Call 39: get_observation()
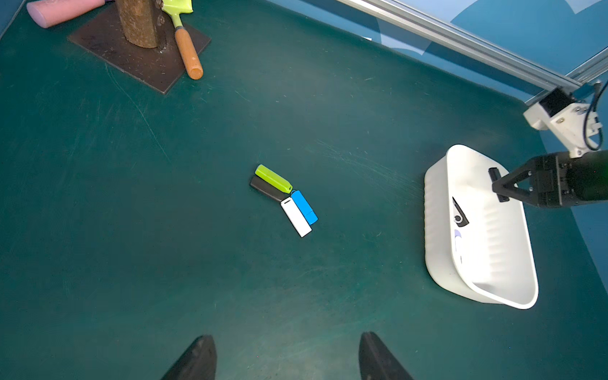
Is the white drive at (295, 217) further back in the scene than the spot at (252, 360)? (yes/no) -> Yes.
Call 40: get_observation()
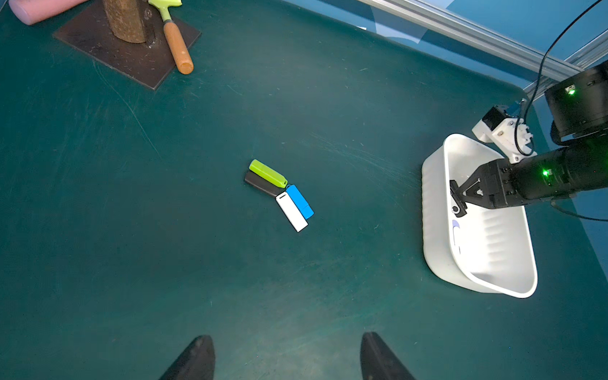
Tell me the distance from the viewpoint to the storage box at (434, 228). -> 37.0 centimeters.
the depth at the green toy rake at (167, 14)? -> 36.8 centimeters.
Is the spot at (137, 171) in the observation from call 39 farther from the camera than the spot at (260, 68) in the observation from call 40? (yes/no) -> No.
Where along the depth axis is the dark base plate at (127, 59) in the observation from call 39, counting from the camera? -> 33.4 centimeters.
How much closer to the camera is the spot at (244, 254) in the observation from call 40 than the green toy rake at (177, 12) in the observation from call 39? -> 8.4 centimeters.
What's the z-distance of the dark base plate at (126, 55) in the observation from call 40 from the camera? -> 33.1 centimeters.
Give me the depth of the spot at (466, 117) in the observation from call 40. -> 56.4 centimeters.
